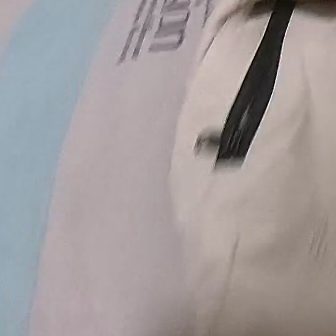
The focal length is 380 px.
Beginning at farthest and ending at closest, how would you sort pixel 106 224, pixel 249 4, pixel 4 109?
pixel 4 109, pixel 249 4, pixel 106 224

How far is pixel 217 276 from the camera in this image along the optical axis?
0.464 feet

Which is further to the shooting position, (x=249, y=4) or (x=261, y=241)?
(x=249, y=4)

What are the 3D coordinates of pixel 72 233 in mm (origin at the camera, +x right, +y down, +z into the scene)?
(-56, 35, 211)

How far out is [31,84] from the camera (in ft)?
1.034

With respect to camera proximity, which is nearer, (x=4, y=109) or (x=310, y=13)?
(x=310, y=13)

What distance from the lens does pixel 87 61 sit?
301mm

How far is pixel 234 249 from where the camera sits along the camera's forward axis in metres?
0.141

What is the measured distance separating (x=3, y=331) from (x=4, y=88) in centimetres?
22.6

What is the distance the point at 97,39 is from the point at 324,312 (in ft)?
0.939

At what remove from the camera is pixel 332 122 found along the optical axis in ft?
0.579

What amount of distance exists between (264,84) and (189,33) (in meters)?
0.111

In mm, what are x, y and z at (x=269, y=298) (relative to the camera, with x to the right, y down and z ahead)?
(37, 49, 133)

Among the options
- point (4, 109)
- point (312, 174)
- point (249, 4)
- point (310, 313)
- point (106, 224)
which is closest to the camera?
point (310, 313)

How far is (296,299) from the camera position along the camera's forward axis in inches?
5.17

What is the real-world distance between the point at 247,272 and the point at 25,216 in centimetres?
15.7

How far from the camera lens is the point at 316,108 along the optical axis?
0.184 metres

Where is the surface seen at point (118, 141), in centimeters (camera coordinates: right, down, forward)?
(-3.1, -1.7, 23.5)

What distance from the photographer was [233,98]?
0.626 feet

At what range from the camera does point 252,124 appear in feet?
0.581

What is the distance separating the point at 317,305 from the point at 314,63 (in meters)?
0.140

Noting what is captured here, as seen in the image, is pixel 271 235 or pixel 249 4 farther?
pixel 249 4

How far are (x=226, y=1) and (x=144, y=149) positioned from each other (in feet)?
0.418
